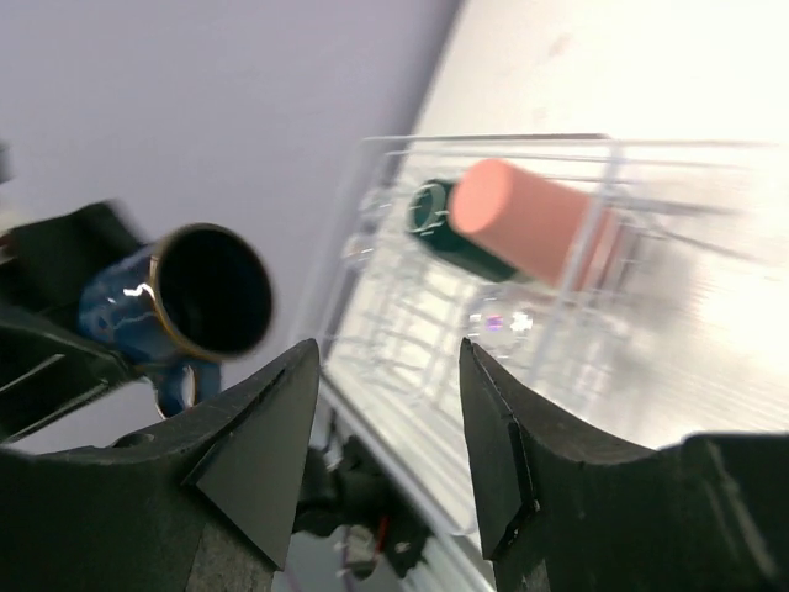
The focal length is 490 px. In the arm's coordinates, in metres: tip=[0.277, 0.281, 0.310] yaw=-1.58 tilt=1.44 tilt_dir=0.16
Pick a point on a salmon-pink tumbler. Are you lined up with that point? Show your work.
Salmon-pink tumbler: at (524, 216)
Spot straight below the gripper: (772, 452)
Error right in the picture ≈ -0.062 m
Error up in the picture ≈ 0.159 m
Picture right, in the arm's axes = (cos(yaw), sin(yaw)) = (cos(-1.58), sin(-1.58)) = (-0.009, -1.000)
Picture up, in the arm's axes = (-sin(yaw), cos(yaw)) = (1.000, -0.009)
Move = error right × picture right + error up × picture up = -0.062 × (-0.009, -1.000) + 0.159 × (1.000, -0.009) = (0.160, 0.061) m
Goal = tip + move = (0.277, 0.281) + (0.160, 0.061) = (0.437, 0.342) m
Distance to move = √(0.160² + 0.061²) = 0.171 m
Lined up (within 0.02 m)? 0.171 ≥ 0.02, so no
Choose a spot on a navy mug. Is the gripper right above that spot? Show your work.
Navy mug: at (185, 307)
Spot straight below the gripper: (772, 452)
Error right in the picture ≈ -0.107 m
Error up in the picture ≈ 0.045 m
Picture right, in the arm's axes = (cos(yaw), sin(yaw)) = (cos(-1.58), sin(-1.58)) = (-0.009, -1.000)
Picture up, in the arm's axes = (-sin(yaw), cos(yaw)) = (1.000, -0.009)
Move = error right × picture right + error up × picture up = -0.107 × (-0.009, -1.000) + 0.045 × (1.000, -0.009) = (0.046, 0.107) m
Goal = tip + move = (0.277, 0.281) + (0.046, 0.107) = (0.323, 0.388) m
Distance to move = √(0.046² + 0.107²) = 0.116 m
Lined up (within 0.02 m)? 0.116 ≥ 0.02, so no
